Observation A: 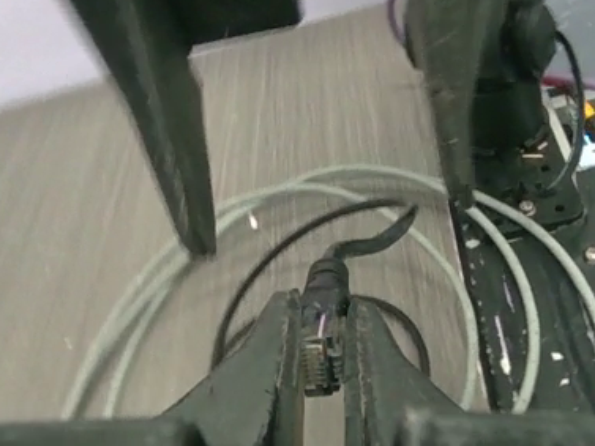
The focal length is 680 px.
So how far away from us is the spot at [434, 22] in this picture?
Around 156 mm.
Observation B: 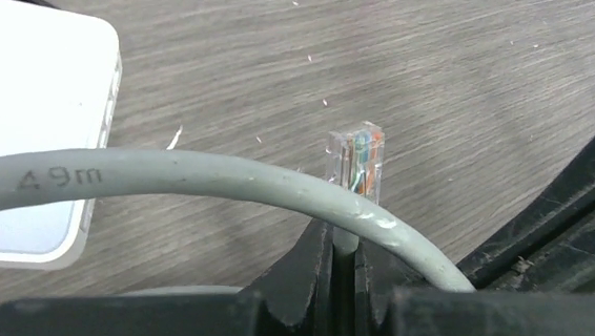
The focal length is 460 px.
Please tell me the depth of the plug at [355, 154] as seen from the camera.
Around 96 mm.
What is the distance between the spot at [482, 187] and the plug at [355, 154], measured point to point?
Around 182 mm.
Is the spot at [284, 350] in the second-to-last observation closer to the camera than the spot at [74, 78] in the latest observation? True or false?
True.
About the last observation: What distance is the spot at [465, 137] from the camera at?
Around 260 mm.
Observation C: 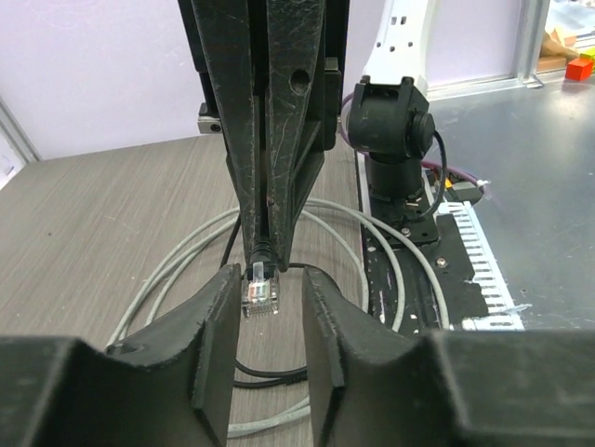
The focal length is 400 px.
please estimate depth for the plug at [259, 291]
Around 128 mm.
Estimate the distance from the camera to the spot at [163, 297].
Around 465 mm.
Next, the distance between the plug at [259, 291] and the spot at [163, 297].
Around 374 mm.
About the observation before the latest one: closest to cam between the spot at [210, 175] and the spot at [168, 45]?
The spot at [210, 175].
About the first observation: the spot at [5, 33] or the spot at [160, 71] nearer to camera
The spot at [160, 71].
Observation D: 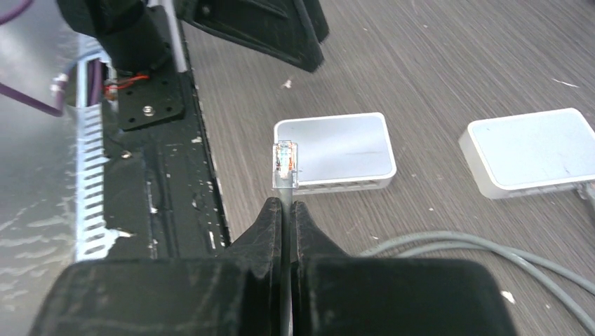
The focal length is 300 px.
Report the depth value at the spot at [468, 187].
Around 269 mm.
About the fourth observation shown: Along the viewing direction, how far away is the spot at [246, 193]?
Around 281 mm.
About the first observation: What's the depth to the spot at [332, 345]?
Around 113 mm.
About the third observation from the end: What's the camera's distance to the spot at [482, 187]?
Around 251 mm.
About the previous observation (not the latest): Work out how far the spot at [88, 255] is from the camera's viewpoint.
Around 555 mm.
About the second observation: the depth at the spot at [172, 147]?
Around 215 mm.
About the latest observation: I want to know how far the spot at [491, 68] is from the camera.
Around 331 mm.
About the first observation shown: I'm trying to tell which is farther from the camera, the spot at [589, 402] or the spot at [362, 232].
The spot at [362, 232].
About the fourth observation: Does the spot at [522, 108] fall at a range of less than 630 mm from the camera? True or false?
True.
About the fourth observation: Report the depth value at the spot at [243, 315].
Around 40 mm.
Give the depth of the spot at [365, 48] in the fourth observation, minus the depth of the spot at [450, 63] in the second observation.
81 mm.
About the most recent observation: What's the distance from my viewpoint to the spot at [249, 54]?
Around 367 mm.
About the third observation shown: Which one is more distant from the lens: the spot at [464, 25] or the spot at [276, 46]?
The spot at [464, 25].
